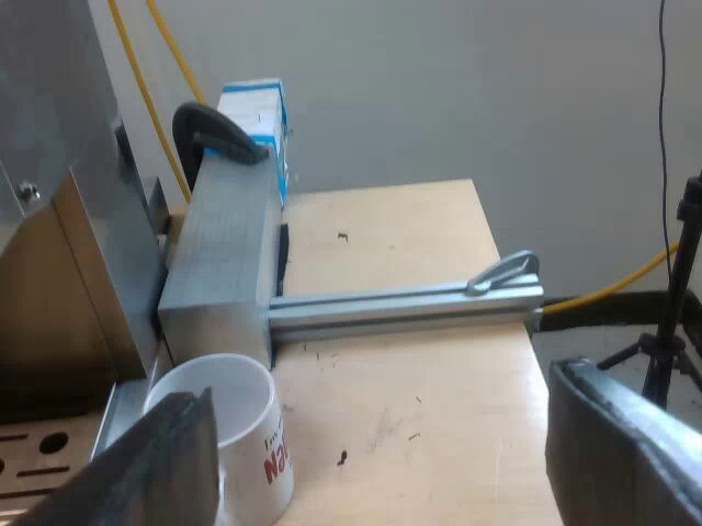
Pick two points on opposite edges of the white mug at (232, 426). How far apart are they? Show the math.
True size ≈ 11.8 cm
Opposite edges: (185, 362), (289, 502)
Size in pixels = √((289 - 185)² + (502 - 362)²) = 174 px
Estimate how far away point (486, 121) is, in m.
1.33
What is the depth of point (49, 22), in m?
0.40
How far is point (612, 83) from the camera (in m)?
1.29
